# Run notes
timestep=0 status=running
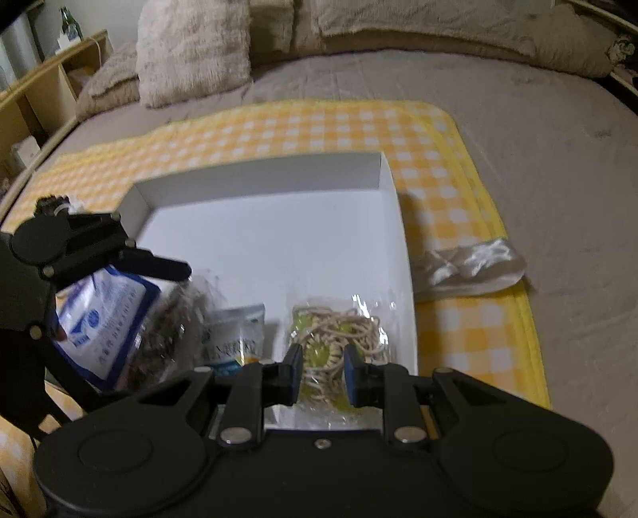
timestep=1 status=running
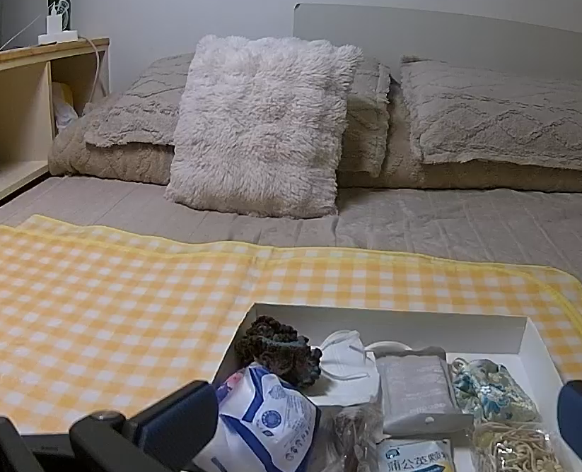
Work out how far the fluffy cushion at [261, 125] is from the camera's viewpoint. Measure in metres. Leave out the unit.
0.989

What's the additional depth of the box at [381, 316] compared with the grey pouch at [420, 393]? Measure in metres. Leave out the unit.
0.110

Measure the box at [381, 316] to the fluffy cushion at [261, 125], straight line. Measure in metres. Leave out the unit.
0.537

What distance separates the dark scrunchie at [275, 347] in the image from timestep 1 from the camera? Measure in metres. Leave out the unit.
0.494

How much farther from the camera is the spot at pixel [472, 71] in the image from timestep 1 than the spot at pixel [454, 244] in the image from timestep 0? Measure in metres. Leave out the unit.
0.996

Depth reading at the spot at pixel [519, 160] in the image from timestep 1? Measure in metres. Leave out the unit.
1.073

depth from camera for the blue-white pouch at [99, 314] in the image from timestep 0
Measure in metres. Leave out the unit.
0.195

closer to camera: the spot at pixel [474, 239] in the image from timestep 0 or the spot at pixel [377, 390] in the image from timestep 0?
spot at pixel [377, 390] in the image from timestep 0

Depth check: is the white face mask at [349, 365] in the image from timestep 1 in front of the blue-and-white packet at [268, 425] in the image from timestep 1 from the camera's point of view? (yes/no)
no

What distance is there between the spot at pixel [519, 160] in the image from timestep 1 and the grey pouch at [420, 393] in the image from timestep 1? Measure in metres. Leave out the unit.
0.786

